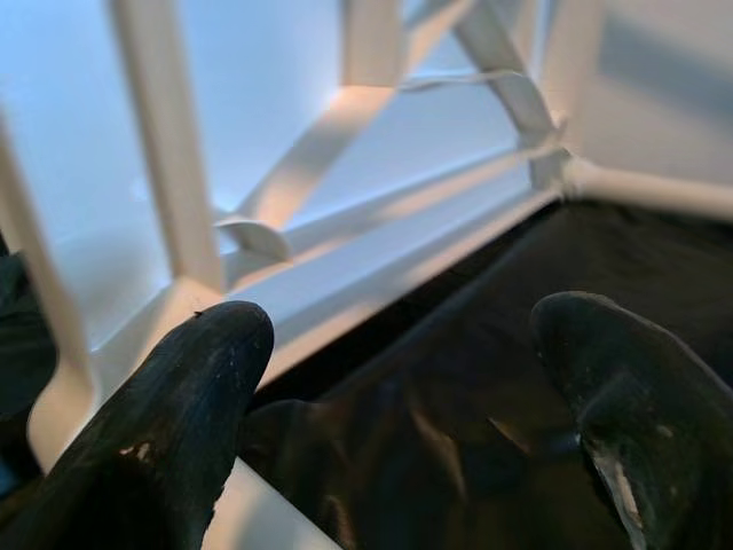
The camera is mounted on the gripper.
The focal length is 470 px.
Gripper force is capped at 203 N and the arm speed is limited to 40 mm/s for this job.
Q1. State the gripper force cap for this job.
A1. The gripper force is capped at 203 N.

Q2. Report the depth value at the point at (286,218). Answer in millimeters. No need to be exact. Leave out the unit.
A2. 206

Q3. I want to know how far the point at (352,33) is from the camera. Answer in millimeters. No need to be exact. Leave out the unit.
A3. 233

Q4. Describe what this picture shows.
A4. Two dark, worn gripper fingers reach toward a white ribbed structure with diagonal braces, next to a glossy black surface that looks like plastic sheeting.

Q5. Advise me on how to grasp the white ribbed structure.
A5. Close the fingers gently around one of its raised ribs, keeping clear of the dark sheet-like surface beside it.

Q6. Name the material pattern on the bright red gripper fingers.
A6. The fingers are black or dark, not red.

